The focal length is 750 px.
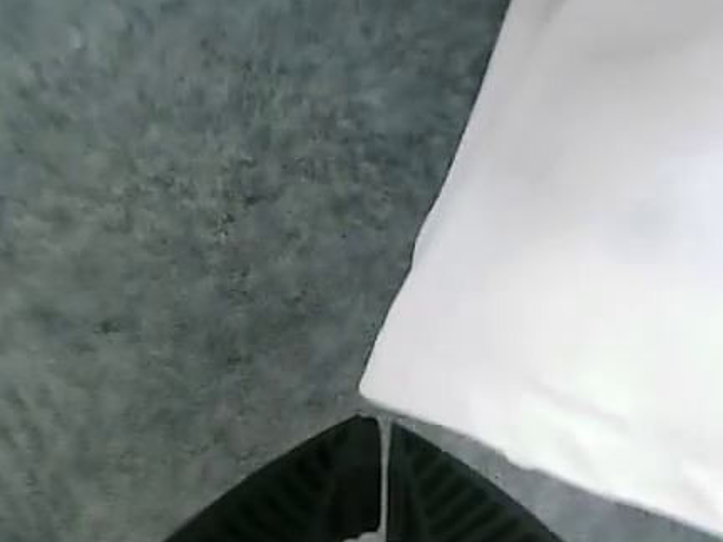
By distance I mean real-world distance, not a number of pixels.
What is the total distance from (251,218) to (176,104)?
0.111ft

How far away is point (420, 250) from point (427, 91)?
0.042m

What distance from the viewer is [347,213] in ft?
0.683

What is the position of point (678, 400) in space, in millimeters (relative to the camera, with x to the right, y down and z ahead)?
(94, 38, 214)

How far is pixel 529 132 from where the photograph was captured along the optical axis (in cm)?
19.9

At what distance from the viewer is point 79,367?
0.726ft

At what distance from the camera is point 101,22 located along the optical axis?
19.7 cm

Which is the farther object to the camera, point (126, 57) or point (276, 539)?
point (126, 57)

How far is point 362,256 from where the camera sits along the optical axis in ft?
0.693

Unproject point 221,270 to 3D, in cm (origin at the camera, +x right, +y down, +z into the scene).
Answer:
(-3.8, 0.0, 21.3)

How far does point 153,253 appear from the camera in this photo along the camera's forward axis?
212 mm

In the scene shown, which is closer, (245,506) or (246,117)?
(245,506)

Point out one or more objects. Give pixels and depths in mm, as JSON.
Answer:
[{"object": "flat white shirt", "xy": [700, 235], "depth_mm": 204}]

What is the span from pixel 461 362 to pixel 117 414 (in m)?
0.101

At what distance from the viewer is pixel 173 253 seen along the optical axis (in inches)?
8.36

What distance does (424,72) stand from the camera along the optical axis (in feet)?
0.649

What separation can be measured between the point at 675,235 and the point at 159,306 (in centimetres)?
14.5

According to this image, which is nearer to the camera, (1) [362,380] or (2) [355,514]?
(2) [355,514]
